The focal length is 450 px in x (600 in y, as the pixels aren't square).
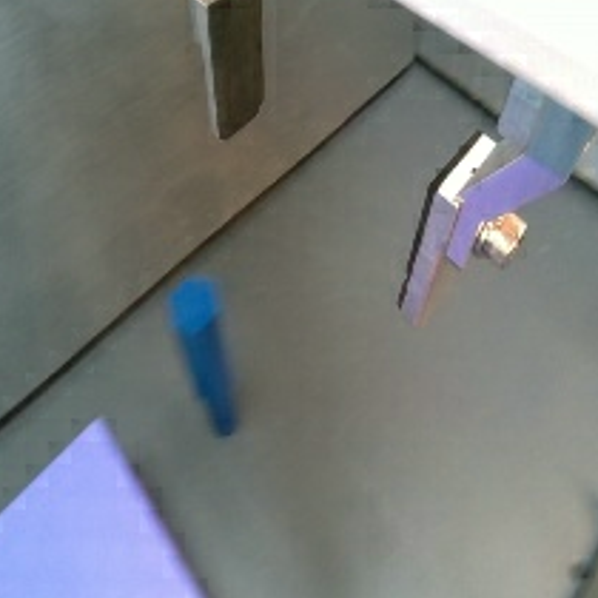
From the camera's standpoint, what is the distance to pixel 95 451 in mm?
211

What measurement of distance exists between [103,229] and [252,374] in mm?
120

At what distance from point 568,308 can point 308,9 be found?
0.256 m

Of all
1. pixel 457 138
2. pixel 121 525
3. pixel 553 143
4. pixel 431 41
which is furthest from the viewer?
pixel 431 41

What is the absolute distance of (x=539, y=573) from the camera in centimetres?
24.0

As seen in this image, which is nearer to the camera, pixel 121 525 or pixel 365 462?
pixel 121 525

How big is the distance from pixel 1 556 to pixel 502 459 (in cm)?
26.1

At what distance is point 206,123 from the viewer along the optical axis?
317 mm

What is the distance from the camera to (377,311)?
309mm

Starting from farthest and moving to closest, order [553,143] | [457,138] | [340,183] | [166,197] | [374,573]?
[457,138] → [340,183] → [166,197] → [374,573] → [553,143]

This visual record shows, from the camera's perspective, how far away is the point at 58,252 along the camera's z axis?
10.80 inches

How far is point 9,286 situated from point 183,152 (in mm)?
127

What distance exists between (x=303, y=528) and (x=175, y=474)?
0.256 ft

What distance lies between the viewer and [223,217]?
1.083 ft

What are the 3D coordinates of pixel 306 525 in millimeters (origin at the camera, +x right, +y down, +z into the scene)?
(4, 95, 250)

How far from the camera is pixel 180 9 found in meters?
0.300

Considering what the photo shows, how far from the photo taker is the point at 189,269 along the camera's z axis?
1.061 ft

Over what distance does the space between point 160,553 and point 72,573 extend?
38 mm

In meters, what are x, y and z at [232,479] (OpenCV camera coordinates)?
(-0.039, 0.079, 0.260)

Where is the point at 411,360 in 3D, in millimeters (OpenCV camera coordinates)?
(73, 30, 293)

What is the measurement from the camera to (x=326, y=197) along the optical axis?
353mm

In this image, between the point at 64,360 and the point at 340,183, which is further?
the point at 340,183

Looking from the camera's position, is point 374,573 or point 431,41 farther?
point 431,41
